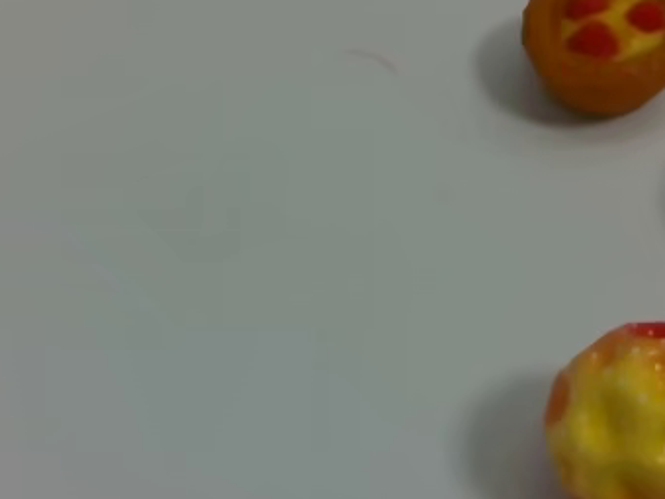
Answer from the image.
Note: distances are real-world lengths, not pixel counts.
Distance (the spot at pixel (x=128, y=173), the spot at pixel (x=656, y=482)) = 27.4 cm
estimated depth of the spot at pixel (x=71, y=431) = 43.2 cm
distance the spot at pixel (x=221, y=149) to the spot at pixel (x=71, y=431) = 15.6 cm
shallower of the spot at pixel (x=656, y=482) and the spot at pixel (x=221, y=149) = The spot at pixel (x=656, y=482)
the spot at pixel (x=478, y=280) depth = 47.2 cm
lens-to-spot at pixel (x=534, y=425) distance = 42.4 cm
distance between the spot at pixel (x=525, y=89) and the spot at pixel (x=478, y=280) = 11.7 cm
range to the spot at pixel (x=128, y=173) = 52.4 cm
